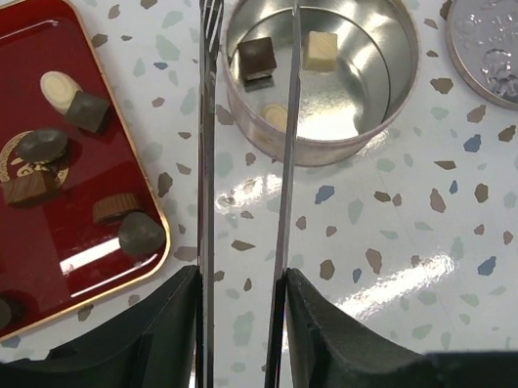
Question: check: width of the cream cube near (321,51) < 0.04 m?
Answer: yes

Question: Please give distance of the red tray near (2,63) from the dark cube near (258,59). (in m)
Answer: 0.21

